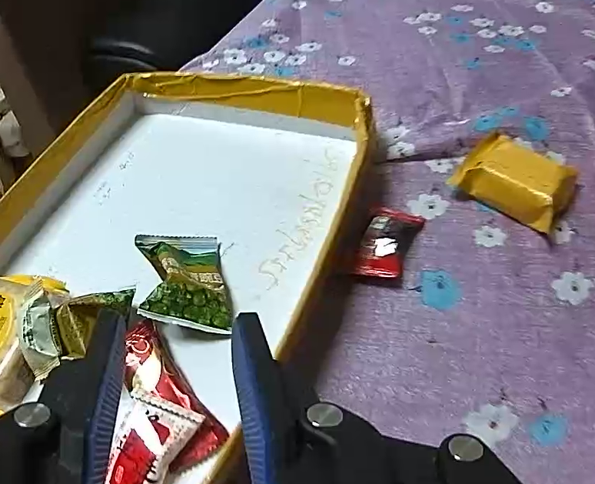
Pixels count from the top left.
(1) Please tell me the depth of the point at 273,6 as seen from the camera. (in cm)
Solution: I'd estimate 53.7 centimeters.
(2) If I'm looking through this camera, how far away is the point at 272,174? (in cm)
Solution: I'd say 33.4 centimeters.
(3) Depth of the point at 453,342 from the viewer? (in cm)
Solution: The point at 453,342 sits about 23.8 centimeters away.
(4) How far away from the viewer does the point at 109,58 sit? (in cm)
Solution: Looks like 116.2 centimeters.
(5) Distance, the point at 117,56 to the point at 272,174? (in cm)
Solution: I'd say 104.6 centimeters.
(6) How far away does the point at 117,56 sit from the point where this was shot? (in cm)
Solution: That's 115.3 centimeters.
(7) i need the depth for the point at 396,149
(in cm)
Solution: Somewhere near 32.9 centimeters.
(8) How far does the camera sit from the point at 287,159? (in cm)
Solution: The camera is 34.1 centimeters from the point at 287,159.
